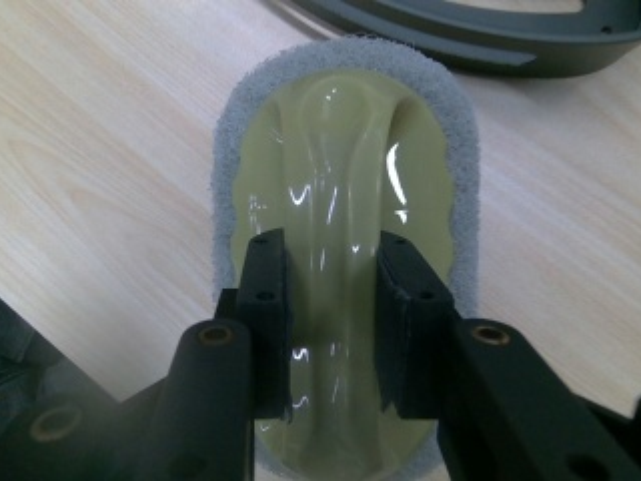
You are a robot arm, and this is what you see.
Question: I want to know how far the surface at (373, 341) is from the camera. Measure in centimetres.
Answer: 9.3

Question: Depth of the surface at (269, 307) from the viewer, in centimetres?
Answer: 7.5

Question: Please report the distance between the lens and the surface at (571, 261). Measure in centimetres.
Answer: 20.2

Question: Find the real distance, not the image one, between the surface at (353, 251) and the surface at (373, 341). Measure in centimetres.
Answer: 2.0

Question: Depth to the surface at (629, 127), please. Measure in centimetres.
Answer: 19.7

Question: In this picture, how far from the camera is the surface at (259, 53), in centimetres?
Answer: 20.3

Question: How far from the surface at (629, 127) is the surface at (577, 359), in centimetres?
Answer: 10.4

